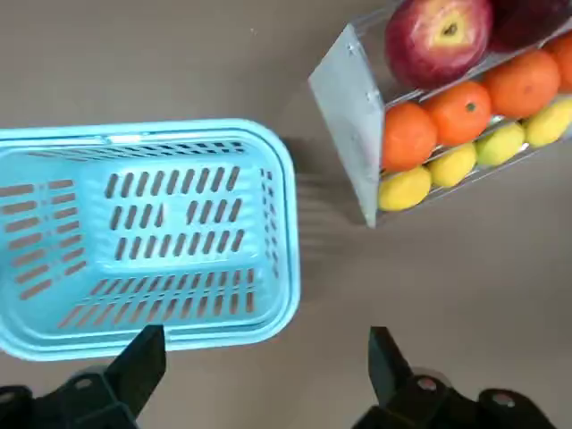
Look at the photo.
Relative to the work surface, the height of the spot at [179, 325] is sixteen centimetres.
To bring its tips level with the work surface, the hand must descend thirty-eight centimetres.
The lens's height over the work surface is fifty-two centimetres.
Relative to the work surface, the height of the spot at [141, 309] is twelve centimetres.
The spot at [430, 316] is zero centimetres above the work surface.
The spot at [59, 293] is ten centimetres above the work surface.
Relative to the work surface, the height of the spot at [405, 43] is twenty-four centimetres.
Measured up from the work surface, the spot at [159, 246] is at zero centimetres.
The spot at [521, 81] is fifteen centimetres above the work surface.
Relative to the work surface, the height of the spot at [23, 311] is fifteen centimetres.
